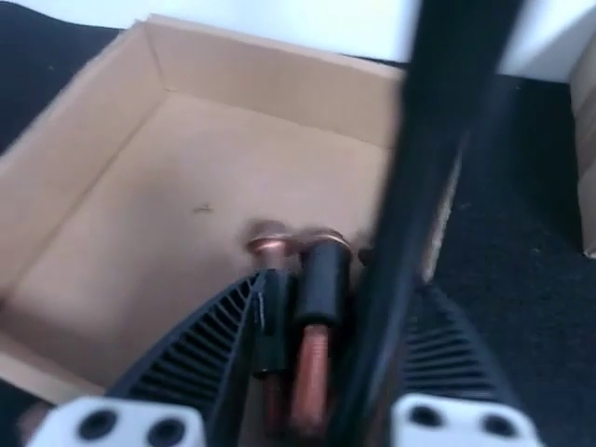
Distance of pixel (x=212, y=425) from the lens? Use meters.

about 0.078 meters

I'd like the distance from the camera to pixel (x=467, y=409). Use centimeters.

about 7.8 centimeters

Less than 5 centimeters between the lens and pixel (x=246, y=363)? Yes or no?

no

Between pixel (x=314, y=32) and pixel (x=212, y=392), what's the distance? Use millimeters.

about 207 millimeters

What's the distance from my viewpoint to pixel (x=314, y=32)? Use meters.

about 0.236 meters

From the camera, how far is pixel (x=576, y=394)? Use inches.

about 5.5 inches

